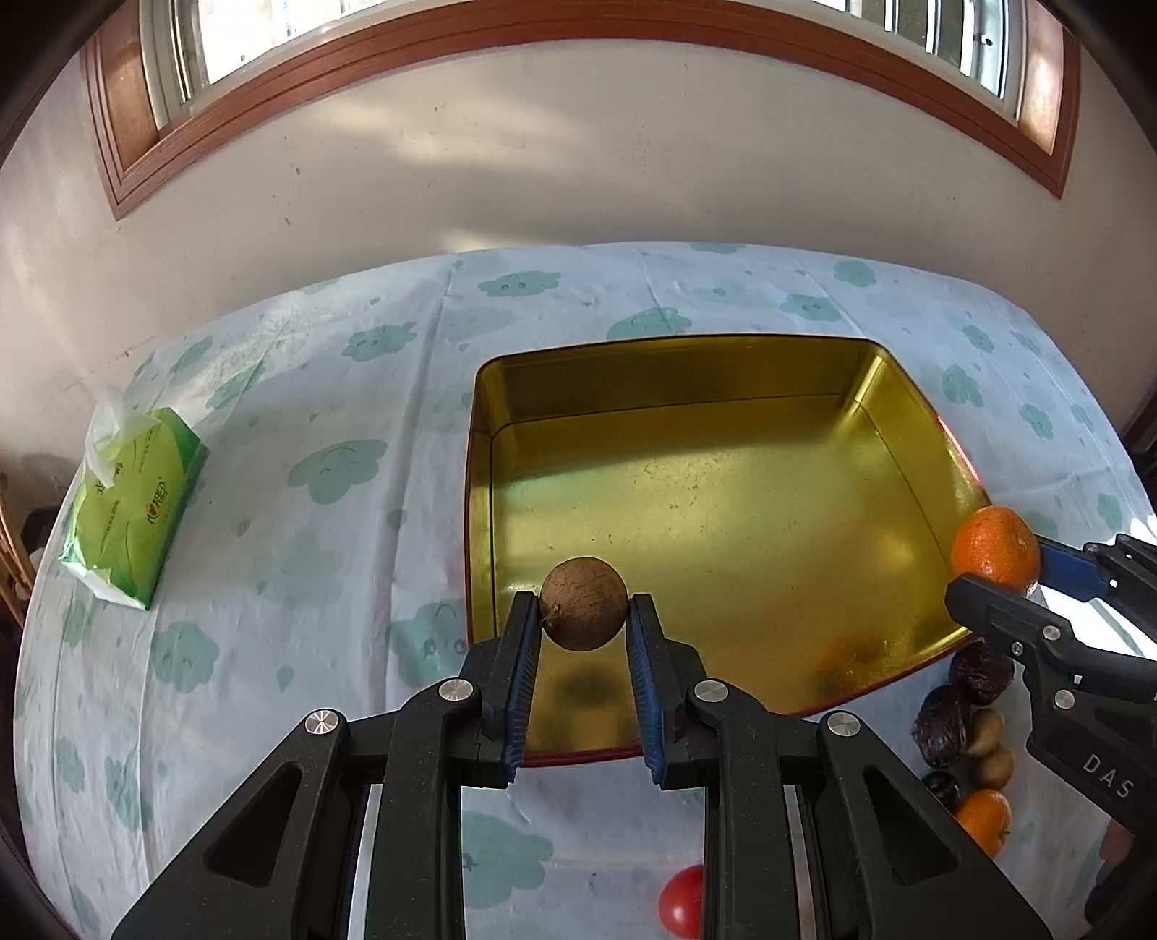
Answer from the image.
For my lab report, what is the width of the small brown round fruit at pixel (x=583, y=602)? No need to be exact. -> About 2 cm
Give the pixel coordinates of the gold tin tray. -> (x=724, y=377)
